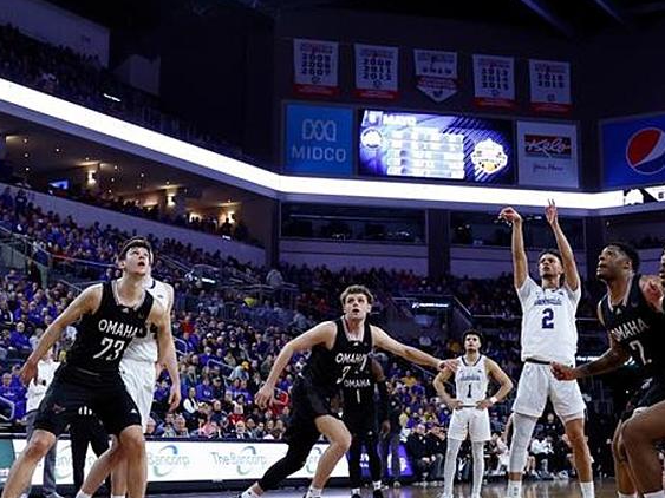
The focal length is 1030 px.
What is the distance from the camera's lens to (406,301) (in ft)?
121

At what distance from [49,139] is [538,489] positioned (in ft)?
66.6

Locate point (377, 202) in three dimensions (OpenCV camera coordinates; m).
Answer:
(1.73, -1.79, 39.33)

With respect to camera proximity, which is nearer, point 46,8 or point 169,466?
point 169,466

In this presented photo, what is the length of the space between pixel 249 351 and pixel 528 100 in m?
19.2

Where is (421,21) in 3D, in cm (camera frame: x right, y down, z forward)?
(351, -901, 4034)

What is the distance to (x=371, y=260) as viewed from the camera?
3951 cm

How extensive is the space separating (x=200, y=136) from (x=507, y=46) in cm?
1324

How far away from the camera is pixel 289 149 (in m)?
38.7

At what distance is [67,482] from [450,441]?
5779mm

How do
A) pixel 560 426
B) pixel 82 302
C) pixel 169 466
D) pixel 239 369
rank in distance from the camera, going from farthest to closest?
pixel 560 426
pixel 239 369
pixel 169 466
pixel 82 302

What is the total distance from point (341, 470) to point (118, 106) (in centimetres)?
1714

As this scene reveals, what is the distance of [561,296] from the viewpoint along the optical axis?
901 centimetres

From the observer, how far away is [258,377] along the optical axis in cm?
2489

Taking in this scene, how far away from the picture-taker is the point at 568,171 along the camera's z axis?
40645mm

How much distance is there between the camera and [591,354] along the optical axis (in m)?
36.2

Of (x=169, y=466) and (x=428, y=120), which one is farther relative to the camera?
(x=428, y=120)

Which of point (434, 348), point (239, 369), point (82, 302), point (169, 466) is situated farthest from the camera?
point (434, 348)

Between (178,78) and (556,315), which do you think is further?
(178,78)

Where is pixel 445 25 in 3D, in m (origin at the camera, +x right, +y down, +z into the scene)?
(4.52, -8.93, 40.58)

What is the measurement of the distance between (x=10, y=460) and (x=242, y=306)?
15.1 metres

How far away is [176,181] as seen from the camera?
37742 mm

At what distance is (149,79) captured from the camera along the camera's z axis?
41.0 m
